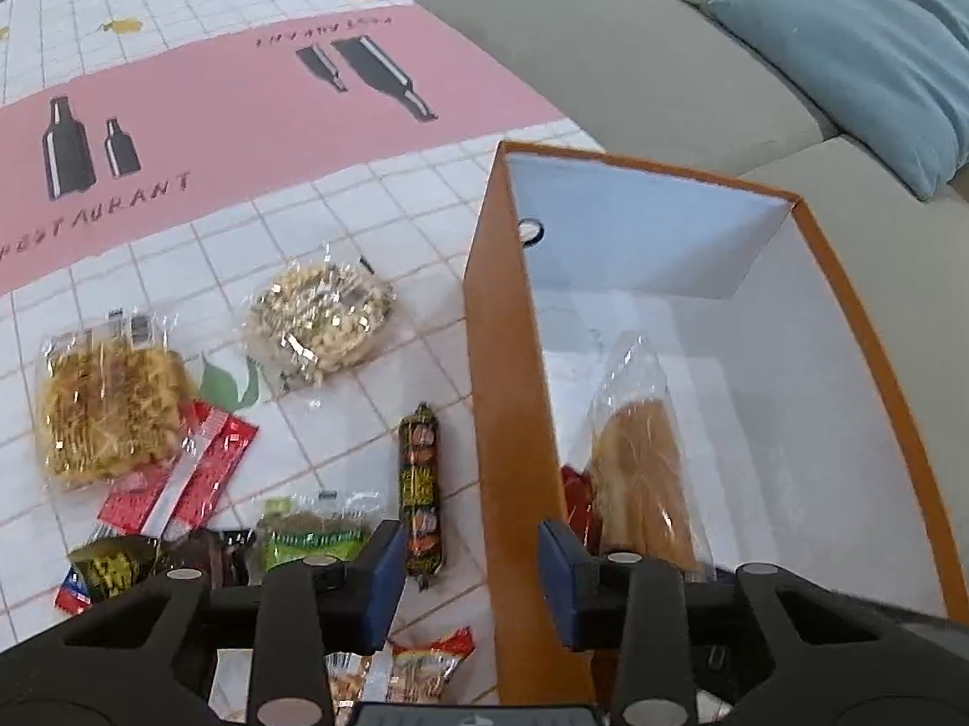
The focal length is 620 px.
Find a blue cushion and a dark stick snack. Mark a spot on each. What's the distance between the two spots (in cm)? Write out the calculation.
Blue cushion: at (871, 29), depth ≈ 62.7 cm
Dark stick snack: at (417, 455), depth ≈ 31.9 cm
Gap across the image ≈ 78.9 cm
Depth gap = 62.7 - 31.9 = 30.8 cm
Total distance = sqrt(gap across the image^2 + depth gap^2) = sqrt(78.9^2 + 30.8^2) = 84.7 cm
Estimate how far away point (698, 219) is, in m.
0.379
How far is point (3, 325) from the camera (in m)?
0.331
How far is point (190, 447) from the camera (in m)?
0.306
